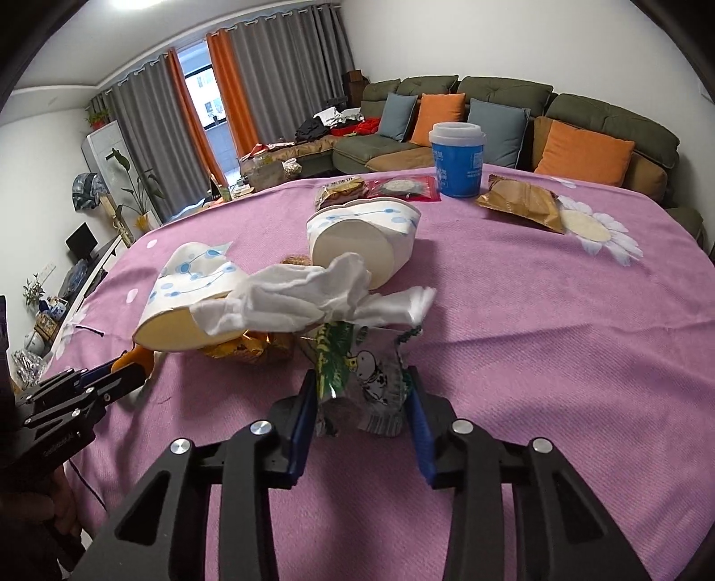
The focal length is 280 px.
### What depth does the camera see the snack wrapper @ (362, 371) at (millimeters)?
about 105 mm

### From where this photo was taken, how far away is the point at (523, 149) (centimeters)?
about 93 cm

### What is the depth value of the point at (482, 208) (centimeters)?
about 21 cm

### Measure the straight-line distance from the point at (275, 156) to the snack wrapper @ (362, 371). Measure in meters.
about 2.17 m

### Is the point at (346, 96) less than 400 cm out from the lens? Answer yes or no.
yes

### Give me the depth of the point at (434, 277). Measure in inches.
about 6 in

